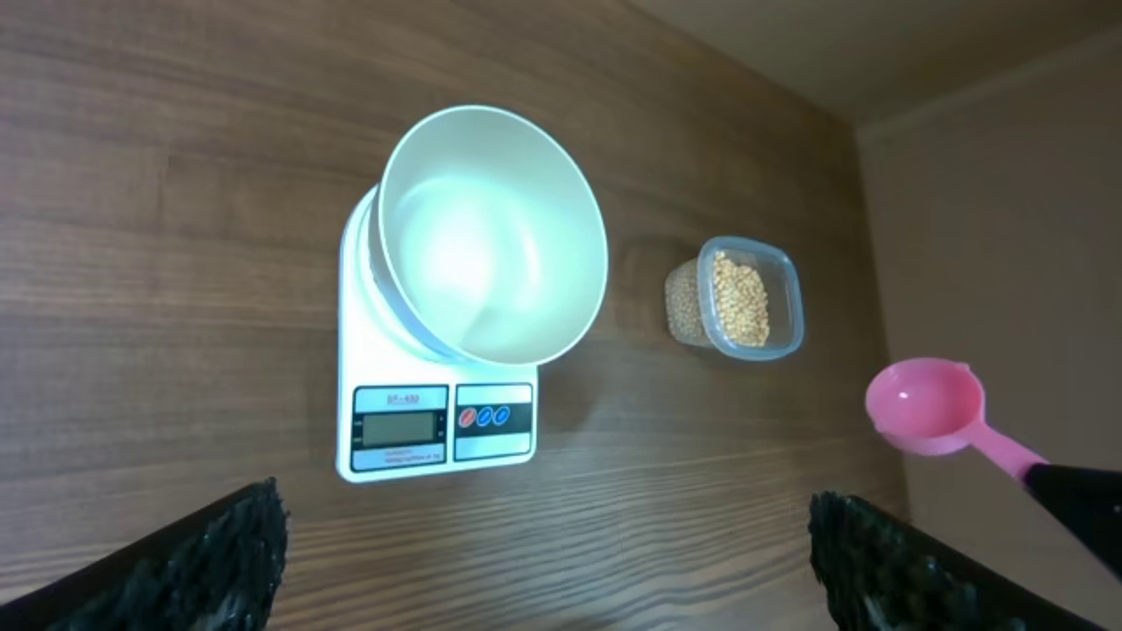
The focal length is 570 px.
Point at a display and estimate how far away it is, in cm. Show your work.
Position in the image: (388, 428)
Edges: (363, 430), (434, 427)
Span in pixels = √((434 − 363)² + (430 − 427)²) = 71 px
Physical span ≈ 4.8 cm
Distance from the camera = focal length × physical span / span in pixels = 570 × 4.8 / 71 = 38.5 cm
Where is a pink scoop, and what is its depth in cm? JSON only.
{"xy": [924, 397], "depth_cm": 42.5}
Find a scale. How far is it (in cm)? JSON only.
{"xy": [439, 411], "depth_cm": 39.8}
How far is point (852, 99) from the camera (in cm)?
86.5
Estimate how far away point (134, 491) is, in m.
0.303
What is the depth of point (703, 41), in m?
0.714
